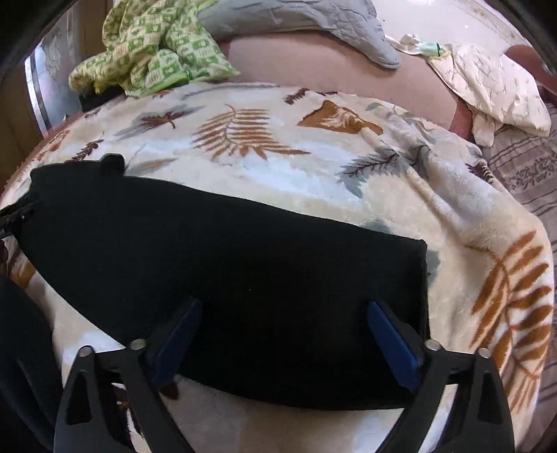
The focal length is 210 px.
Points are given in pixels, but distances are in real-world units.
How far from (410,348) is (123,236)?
0.607 ft

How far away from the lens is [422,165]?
0.202 m

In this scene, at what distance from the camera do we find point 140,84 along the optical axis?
383 millimetres

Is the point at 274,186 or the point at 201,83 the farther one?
the point at 201,83

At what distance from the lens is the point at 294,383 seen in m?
0.091

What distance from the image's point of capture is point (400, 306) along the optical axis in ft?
0.359

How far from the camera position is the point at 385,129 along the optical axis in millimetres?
284

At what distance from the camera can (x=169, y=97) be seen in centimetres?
33.9

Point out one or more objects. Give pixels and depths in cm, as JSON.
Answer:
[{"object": "leaf-print blanket", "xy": [264, 153], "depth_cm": 21.9}, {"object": "black pants", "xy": [222, 251], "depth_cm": 12.7}]

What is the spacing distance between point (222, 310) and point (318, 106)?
0.350 meters

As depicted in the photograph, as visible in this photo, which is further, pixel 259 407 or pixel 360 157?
pixel 360 157

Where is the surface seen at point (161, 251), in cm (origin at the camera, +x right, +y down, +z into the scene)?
(-8.0, 0.7, 12.4)

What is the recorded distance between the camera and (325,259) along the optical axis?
0.413 ft

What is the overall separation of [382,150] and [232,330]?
256 mm

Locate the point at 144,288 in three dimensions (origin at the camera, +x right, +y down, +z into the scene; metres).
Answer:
(-0.087, 0.030, 0.111)

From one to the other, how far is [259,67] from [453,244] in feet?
1.892

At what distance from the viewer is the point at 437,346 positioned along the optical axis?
0.061 m

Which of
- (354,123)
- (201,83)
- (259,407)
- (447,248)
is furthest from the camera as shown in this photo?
(201,83)
